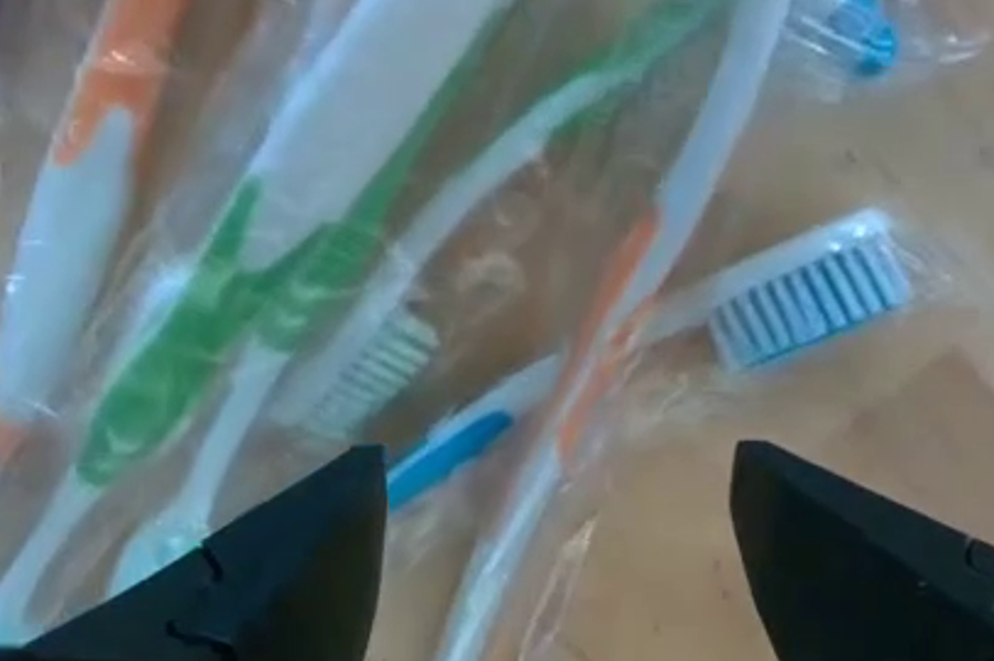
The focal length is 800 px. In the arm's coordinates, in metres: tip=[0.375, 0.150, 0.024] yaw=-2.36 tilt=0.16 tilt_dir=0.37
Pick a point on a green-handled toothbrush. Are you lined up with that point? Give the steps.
Green-handled toothbrush: pixel (253, 282)
Going straight down, the gripper lands at: (588, 408)
Offset right in the picture: about -0.052 m
Offset up in the picture: about 0.022 m
Picture right, in the arm's axes = (cos(yaw), sin(yaw)) = (cos(-2.36), sin(-2.36)) = (-0.710, -0.704)
Picture up, in the arm's axes = (-sin(yaw), cos(yaw)) = (0.704, -0.710)
Move = offset right * picture right + offset up * picture up = -0.052 * (-0.710, -0.704) + 0.022 * (0.704, -0.710) = (0.052, 0.021) m
Goal = tip + move = (0.375, 0.150) + (0.052, 0.021) = (0.427, 0.171) m
Distance to move = sqrt(0.052^2 + 0.021^2) = 0.056 m
Lined up (within 0.02 m)? 0.056 >= 0.02, so no
